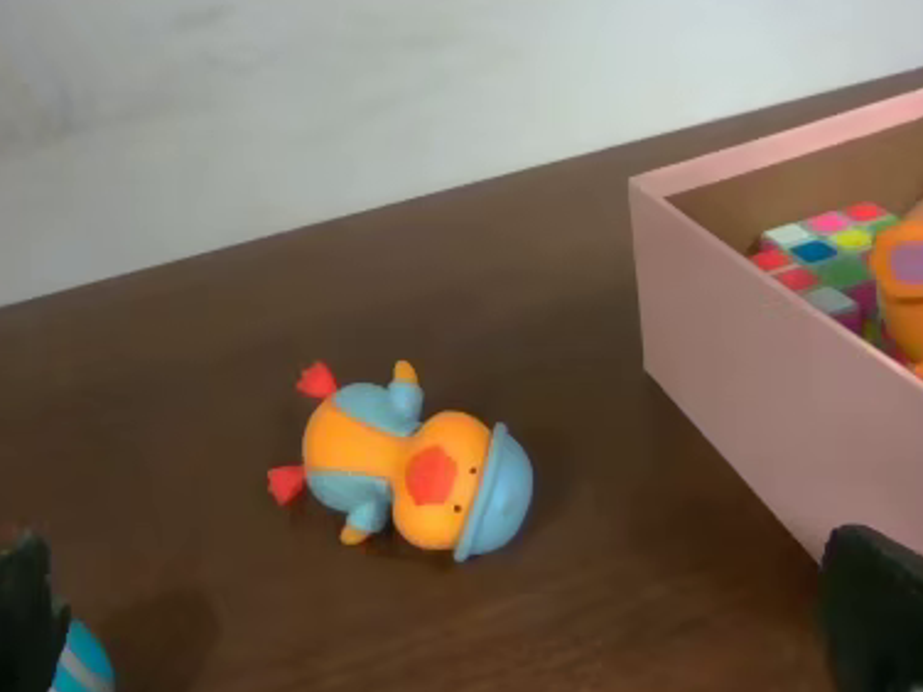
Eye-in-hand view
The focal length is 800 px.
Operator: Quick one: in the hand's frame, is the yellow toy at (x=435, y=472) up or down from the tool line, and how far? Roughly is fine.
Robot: Down 12cm.
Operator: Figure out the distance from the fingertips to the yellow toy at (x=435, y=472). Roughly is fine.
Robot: 20cm.
